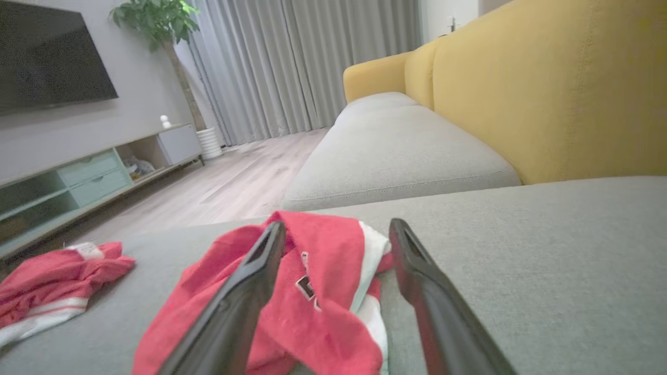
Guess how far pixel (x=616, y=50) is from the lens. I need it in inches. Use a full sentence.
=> From the viewpoint of this photo, pixel (x=616, y=50) is 14.3 inches away.
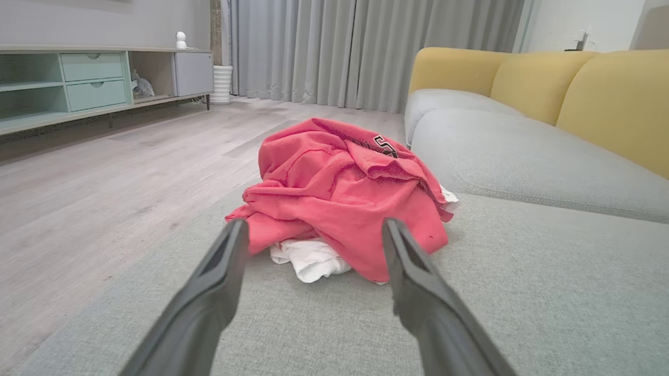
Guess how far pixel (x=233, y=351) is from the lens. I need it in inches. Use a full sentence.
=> From the viewpoint of this photo, pixel (x=233, y=351) is 8.5 inches away.
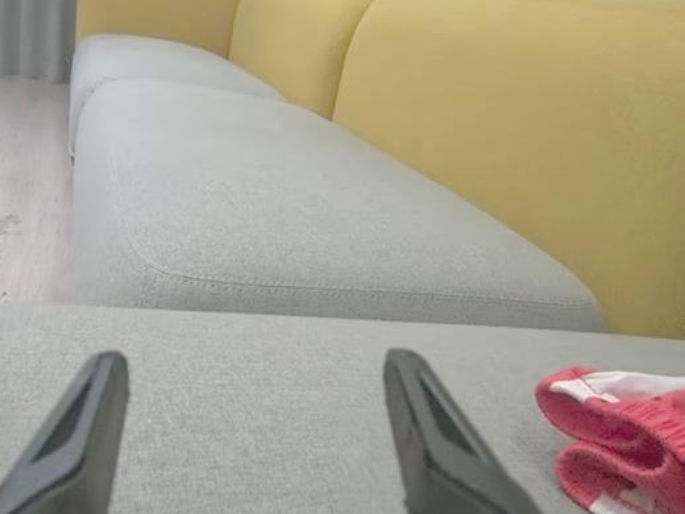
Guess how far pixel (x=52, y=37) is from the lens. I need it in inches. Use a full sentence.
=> From the viewpoint of this photo, pixel (x=52, y=37) is 127.5 inches away.
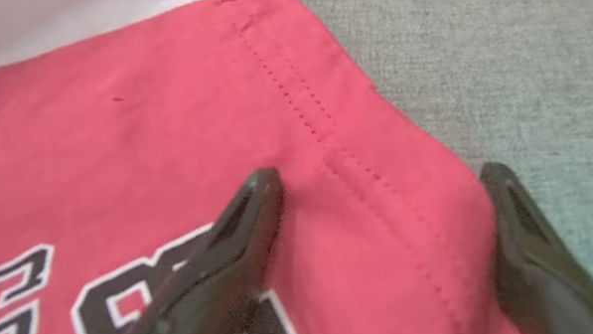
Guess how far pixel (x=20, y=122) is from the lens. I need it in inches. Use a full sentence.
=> From the viewpoint of this photo, pixel (x=20, y=122) is 4.9 inches away.
